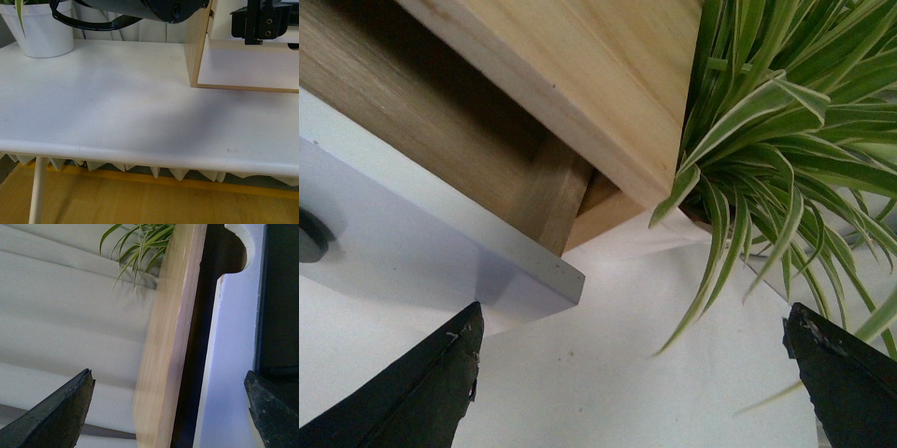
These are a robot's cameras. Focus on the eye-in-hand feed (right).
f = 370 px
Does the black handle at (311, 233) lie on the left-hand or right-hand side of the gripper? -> Left.
